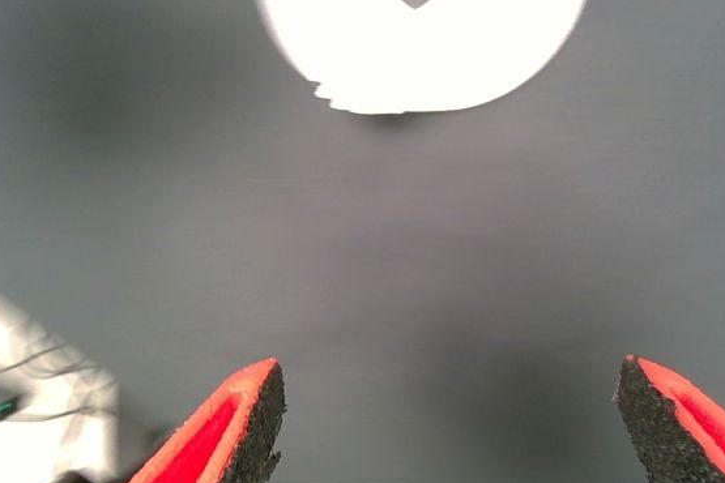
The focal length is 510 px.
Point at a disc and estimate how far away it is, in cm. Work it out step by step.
Position in the image: (417, 13)
Opposite edges: (265, 24), (575, 24)
Size in the image = 575 - 265 = 310 px
Physical size ~ 14.6 cm
Depth = focal length * physical size / size in the image = 510 * 14.6 / 310 = 24.0 cm
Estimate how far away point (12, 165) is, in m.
0.273
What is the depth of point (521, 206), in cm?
24.4
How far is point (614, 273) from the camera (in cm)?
24.4
